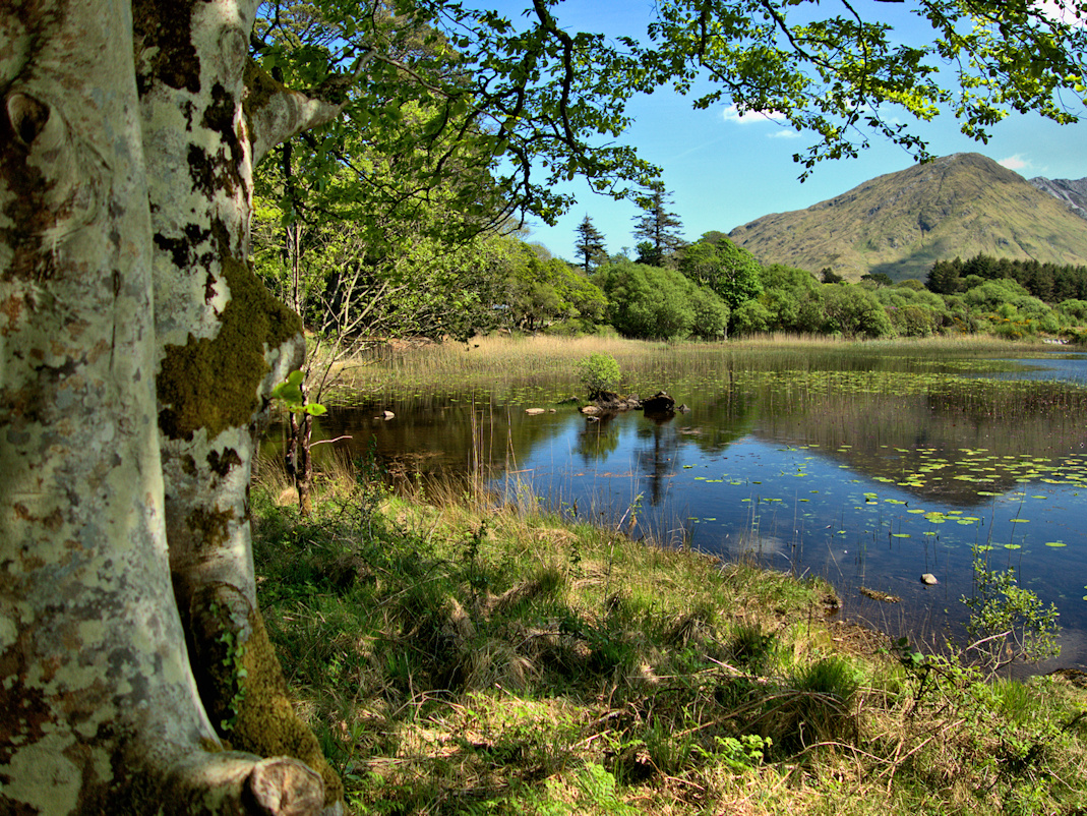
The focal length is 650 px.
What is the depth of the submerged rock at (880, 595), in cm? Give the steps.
Endpoints: (859, 591), (900, 601)
Physical span ≈ 39.1 cm
Span in the image = √((900 − 859)² + (601 − 591)²) = 42 px
Distance from the camera = focal length × physical span ÷ span in the image = 650 × 39.1 ÷ 42 = 605.1 cm
